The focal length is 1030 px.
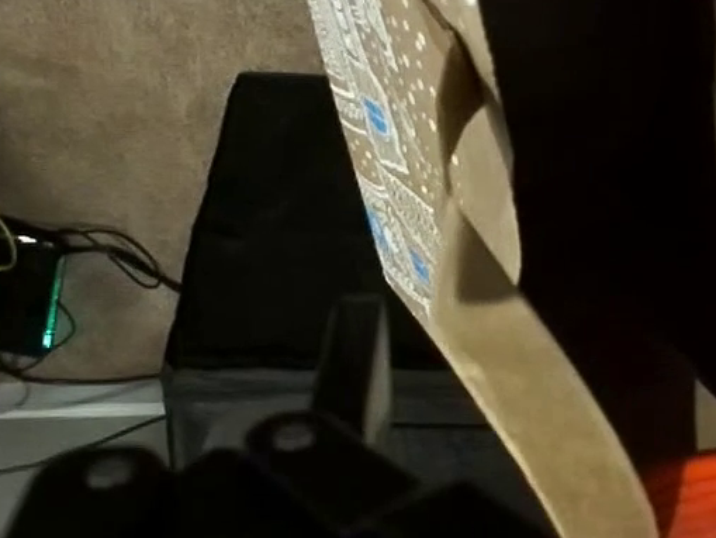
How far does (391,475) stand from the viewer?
0.10 metres

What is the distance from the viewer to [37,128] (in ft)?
6.00

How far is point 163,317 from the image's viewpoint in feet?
6.75

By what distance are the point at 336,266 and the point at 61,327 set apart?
37.55 inches

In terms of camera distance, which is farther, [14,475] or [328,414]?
[14,475]

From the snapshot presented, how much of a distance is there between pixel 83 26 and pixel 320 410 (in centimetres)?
170.3

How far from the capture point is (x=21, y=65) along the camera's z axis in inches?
69.42

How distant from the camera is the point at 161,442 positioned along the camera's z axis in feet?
6.64

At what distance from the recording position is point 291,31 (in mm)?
1711

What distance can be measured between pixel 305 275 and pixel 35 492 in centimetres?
116.2

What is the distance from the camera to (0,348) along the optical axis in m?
2.06

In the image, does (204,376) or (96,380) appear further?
(96,380)

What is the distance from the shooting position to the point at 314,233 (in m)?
1.34

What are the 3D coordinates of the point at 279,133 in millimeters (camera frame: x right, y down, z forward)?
(-115, -203, 1559)

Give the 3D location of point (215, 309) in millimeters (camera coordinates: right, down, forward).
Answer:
(-161, 46, 1222)

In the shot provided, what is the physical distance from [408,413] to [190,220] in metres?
0.84

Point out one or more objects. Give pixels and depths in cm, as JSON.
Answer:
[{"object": "black box", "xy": [279, 196], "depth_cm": 141.7}]

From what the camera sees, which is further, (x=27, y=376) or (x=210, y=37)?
(x=27, y=376)
